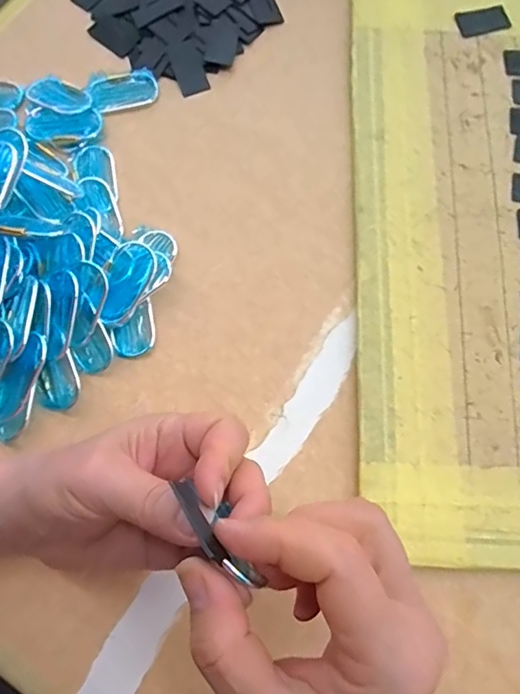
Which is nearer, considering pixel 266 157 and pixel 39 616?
pixel 39 616

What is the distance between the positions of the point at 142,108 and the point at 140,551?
1.086 ft

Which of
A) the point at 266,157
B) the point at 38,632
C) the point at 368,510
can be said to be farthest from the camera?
the point at 266,157

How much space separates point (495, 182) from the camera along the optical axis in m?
0.369

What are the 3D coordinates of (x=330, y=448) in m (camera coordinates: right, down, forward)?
(0.046, 0.066, 0.320)

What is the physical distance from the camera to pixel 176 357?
13.33 inches

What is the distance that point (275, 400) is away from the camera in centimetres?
33.1

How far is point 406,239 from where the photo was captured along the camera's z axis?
0.357 m

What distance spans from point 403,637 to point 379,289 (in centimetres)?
22.7

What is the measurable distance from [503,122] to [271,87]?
18.1cm

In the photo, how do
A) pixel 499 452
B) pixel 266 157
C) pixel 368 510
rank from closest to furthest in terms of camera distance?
pixel 368 510, pixel 499 452, pixel 266 157

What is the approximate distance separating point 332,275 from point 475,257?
0.328 feet

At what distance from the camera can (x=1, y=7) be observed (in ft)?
1.389

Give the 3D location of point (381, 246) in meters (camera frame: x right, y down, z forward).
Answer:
(0.086, -0.071, 0.356)

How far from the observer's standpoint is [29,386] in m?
0.307

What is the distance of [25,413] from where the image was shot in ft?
1.010

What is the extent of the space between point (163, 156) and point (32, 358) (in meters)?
0.185

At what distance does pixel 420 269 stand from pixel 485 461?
0.134 meters

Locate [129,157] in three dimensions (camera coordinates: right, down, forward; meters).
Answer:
(-0.101, -0.146, 0.386)

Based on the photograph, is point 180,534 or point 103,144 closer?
point 180,534

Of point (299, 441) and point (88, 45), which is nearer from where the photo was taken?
point (299, 441)

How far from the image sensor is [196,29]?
1.338 feet

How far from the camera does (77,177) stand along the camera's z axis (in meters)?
0.373
